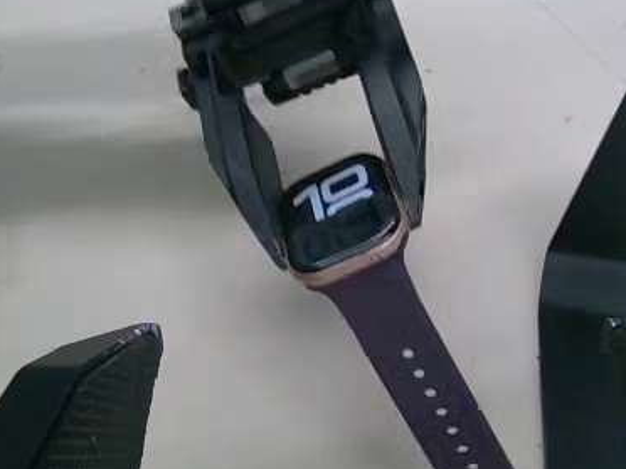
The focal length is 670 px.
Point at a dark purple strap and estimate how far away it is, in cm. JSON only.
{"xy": [377, 301], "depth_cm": 18.0}
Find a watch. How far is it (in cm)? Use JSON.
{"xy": [344, 216], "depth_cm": 18.2}
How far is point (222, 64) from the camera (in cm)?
20.4
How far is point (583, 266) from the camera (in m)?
0.320
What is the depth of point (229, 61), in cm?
20.6
